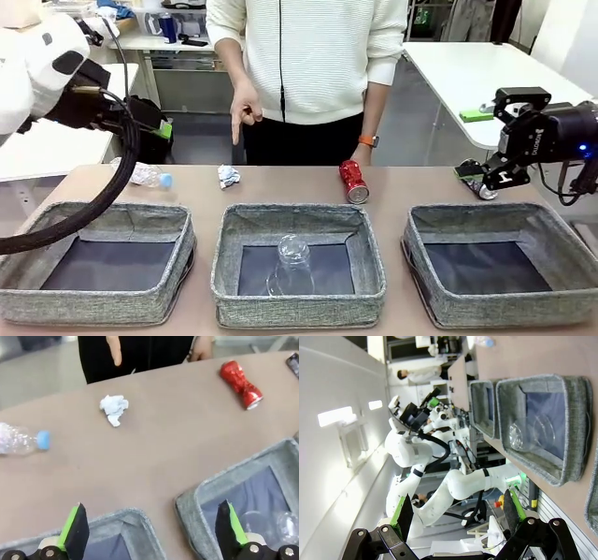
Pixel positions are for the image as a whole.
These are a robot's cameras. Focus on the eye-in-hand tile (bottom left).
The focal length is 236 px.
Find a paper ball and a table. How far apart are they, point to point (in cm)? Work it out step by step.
Paper ball: pixel (114, 408), depth ≈ 43.7 cm
Table: pixel (155, 445), depth ≈ 45.5 cm
Gap in the image plane ≈ 10.4 cm
Depth gap = 45.5 − 43.7 = 1.8 cm
Total distance = √(gap in the image plane² + depth gap²) = √(10.4² + 1.8²) = 10.6 cm
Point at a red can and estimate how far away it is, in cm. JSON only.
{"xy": [240, 384], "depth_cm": 51.4}
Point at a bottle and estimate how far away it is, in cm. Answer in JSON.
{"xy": [6, 438], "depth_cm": 36.6}
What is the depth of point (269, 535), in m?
0.408
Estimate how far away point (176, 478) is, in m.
0.434
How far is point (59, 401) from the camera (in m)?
0.460
